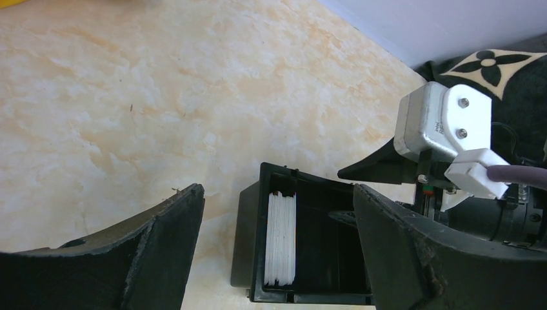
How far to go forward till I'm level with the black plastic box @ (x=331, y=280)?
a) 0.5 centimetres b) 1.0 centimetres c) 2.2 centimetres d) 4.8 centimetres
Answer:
c) 2.2 centimetres
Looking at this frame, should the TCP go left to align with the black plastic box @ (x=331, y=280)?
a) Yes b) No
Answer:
b) No
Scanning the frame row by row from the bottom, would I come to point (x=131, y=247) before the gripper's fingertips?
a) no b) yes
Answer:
b) yes
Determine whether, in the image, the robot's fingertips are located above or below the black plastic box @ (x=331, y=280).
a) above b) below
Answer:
a) above
